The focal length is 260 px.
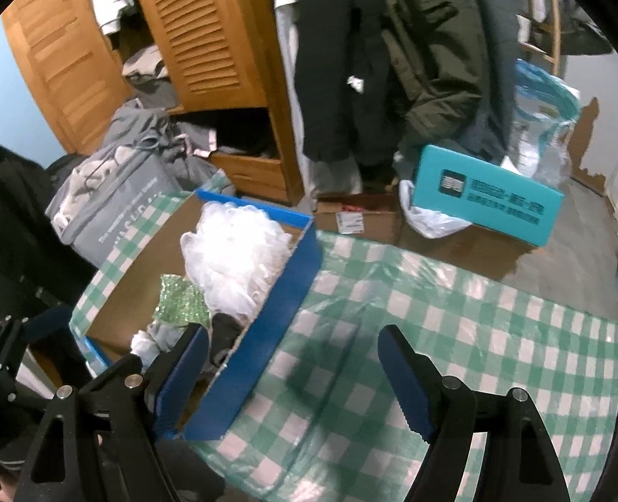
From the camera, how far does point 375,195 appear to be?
806 millimetres

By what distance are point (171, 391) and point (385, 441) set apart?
0.29 meters

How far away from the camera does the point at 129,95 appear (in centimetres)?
84.3

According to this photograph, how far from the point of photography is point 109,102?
30.52 inches

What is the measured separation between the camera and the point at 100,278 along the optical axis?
464 millimetres

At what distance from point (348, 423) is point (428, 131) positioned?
0.49 metres

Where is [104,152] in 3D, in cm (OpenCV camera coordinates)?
(-65.3, -32.9, 61.9)

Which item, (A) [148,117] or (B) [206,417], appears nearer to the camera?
(B) [206,417]

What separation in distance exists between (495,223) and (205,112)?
1.12 metres

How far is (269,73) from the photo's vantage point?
61.9cm

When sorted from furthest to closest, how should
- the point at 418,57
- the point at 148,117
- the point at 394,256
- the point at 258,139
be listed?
1. the point at 258,139
2. the point at 148,117
3. the point at 418,57
4. the point at 394,256

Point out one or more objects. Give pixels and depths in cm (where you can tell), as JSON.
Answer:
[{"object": "black sock", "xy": [223, 336], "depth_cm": 26.5}, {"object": "white mesh bath puff", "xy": [236, 257]}, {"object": "blue-edged cardboard box", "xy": [279, 304], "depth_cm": 30.7}, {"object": "green glittery cloth", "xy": [183, 306], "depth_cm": 32.1}, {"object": "teal box", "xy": [489, 197], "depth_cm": 43.6}, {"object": "green checked tablecloth", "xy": [433, 326], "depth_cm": 32.9}]

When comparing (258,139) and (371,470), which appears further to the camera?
(258,139)

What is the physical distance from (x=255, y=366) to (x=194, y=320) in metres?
0.10

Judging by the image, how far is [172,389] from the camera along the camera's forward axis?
7.0 cm

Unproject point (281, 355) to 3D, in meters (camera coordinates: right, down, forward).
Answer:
(-0.037, 0.144, 0.342)

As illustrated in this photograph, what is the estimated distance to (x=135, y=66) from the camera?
715 millimetres

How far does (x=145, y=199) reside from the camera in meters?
0.59
